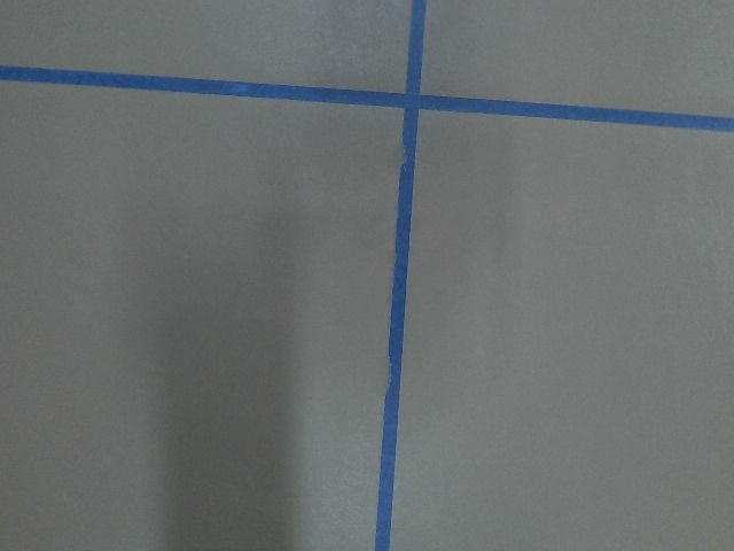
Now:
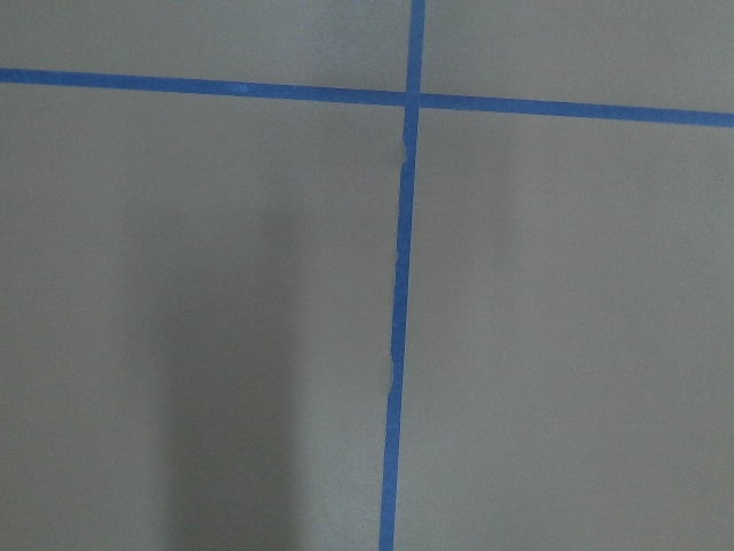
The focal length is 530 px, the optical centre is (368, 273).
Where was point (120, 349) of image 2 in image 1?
[119, 348]
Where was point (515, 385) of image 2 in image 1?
[512, 386]
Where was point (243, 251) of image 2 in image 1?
[242, 251]
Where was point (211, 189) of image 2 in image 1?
[210, 189]
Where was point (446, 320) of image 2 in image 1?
[444, 322]
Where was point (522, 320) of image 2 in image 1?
[520, 322]
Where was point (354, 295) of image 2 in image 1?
[353, 296]
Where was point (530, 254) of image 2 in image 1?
[528, 256]
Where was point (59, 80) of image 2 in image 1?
[59, 79]
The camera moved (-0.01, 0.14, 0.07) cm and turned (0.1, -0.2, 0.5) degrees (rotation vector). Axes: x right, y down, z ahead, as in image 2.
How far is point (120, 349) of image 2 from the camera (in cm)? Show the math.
Match in image 1: (119, 348)
Lens distortion: small
With the camera's turn undone = (119, 348) rotated by (-0.1, 0.2, -0.5) degrees = (122, 351)
Parallax in x = 122 - 120 = 2 px, too small to triangulate
Depth by eye ≈ 36.3 cm
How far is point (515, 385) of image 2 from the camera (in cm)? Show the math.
Match in image 1: (512, 386)
Lens distortion: small
With the camera's turn undone = (512, 386) rotated by (-0.1, 0.2, -0.5) degrees = (515, 386)
Parallax in y = 386 - 385 = 1 px, too small to triangulate
Depth by eye ≈ 36.9 cm
